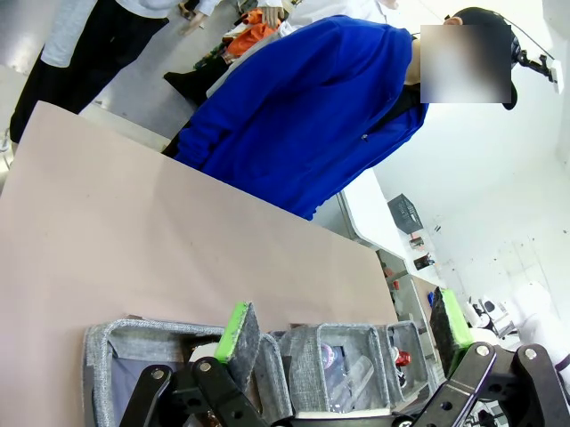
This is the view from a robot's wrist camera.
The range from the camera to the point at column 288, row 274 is 64.2 cm.
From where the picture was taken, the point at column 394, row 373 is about 63.3 cm away.
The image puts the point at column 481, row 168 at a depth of 215.1 cm.
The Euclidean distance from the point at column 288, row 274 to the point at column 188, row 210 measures 24.2 cm.
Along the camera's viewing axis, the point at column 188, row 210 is 52.0 cm out.
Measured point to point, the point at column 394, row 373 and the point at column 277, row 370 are 35.1 cm apart.
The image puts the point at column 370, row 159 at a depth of 74.1 cm.
